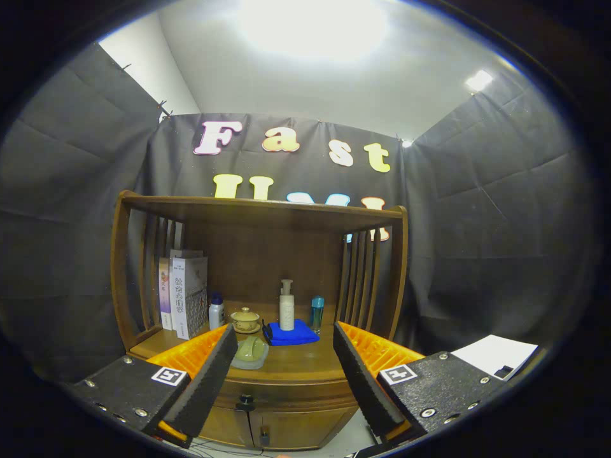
The picture puts the surface at (431, 344) at a depth of 77.4 centimetres.
From the viewpoint of this photo, the wooden cabinet at pixel (259, 305) is 61.5 centimetres away.
The distance from the camera to the pump bottle at pixel (287, 306) comes out to 55.0 centimetres.
